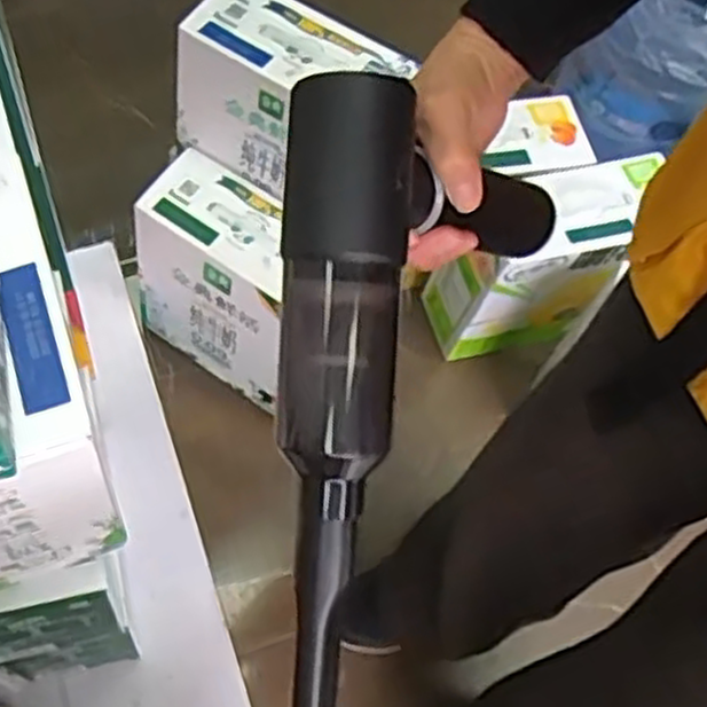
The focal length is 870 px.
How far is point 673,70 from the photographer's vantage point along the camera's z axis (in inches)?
48.62

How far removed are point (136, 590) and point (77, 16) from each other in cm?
109.3

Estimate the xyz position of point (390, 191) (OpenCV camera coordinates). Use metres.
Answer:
(0.014, -0.072, 0.388)

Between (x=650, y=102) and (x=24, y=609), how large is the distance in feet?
3.58

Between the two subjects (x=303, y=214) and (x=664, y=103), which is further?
(x=664, y=103)

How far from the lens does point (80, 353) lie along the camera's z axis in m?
0.90

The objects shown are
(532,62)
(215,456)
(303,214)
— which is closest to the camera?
(303,214)

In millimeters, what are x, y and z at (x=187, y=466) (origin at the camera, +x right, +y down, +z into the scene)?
(-234, 154, 1201)

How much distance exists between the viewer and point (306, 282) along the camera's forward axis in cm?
38.9

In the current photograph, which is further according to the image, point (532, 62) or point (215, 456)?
point (215, 456)

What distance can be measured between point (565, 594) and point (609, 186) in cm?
49.5

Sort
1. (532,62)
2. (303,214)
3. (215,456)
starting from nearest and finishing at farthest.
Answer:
(303,214)
(532,62)
(215,456)

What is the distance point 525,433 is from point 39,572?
0.40 meters

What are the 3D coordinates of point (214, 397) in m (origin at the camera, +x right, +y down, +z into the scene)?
(-0.206, 0.061, 1.260)

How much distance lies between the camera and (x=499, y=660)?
109.6 cm

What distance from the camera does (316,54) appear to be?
930 millimetres

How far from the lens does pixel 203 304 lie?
1.11m

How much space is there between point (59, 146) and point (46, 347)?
1.30 m

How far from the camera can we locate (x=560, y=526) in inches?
30.69

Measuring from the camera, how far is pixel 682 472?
0.68m

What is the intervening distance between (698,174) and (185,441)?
32.71 inches

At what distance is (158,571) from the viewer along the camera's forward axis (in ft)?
3.40

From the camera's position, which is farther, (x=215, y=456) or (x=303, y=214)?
(x=215, y=456)
